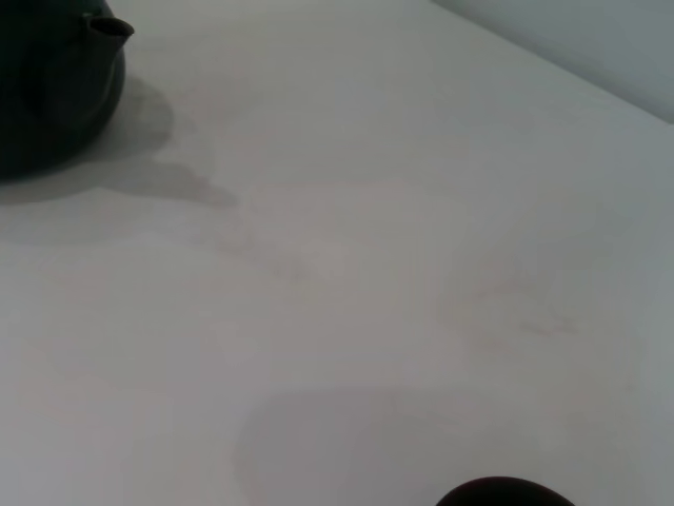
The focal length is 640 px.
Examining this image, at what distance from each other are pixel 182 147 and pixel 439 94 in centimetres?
15.8

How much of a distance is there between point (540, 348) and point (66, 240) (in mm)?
208

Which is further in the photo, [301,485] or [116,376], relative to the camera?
[116,376]

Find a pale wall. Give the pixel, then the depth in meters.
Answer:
(591, 42), 0.398 meters

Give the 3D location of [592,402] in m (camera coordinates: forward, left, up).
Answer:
(0.236, -0.091, -0.054)

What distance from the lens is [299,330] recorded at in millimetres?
255

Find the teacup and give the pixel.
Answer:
(504,493)

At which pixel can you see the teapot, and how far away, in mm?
(54,84), 270 mm

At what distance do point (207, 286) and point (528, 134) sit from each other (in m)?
0.203

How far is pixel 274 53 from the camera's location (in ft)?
1.379

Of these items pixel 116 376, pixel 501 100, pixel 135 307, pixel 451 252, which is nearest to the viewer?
pixel 116 376

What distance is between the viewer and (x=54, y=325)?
0.252 m

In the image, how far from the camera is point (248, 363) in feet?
0.795

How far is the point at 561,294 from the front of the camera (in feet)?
0.900

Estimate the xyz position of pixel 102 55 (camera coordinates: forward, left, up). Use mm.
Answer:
(250, 94, 77)

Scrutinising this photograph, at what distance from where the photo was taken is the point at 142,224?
29.7 centimetres

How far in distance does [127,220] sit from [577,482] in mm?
217

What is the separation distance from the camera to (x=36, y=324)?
25.2 cm

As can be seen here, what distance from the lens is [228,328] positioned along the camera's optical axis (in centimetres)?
25.4

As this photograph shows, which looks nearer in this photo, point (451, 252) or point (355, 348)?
point (355, 348)
